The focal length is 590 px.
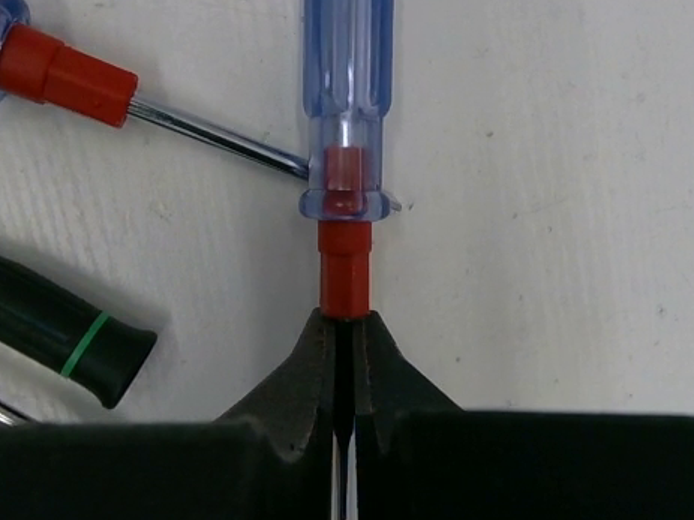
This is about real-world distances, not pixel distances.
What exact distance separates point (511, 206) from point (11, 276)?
12.1cm

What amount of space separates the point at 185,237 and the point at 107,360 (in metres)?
0.03

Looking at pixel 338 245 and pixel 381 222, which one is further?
pixel 381 222

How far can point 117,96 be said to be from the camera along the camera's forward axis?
0.12 m

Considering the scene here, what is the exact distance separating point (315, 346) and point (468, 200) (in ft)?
0.21

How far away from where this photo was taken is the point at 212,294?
145mm

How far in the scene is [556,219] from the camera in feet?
0.53

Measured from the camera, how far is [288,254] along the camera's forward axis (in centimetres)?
14.7

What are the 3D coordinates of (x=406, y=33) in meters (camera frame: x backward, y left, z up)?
(-0.141, -0.015, 0.055)

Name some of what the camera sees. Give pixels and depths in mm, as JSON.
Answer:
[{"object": "blue-handled screwdriver", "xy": [345, 17], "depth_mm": 118}]

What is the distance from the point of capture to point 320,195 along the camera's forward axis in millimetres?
124

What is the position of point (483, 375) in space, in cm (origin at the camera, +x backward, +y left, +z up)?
(-16.6, -3.8, -3.2)

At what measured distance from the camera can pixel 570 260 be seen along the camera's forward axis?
16.4 cm

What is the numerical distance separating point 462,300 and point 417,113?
5.1 centimetres

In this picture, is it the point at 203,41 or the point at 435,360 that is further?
the point at 435,360

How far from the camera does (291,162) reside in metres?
0.14

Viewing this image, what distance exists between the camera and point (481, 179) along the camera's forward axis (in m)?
0.15
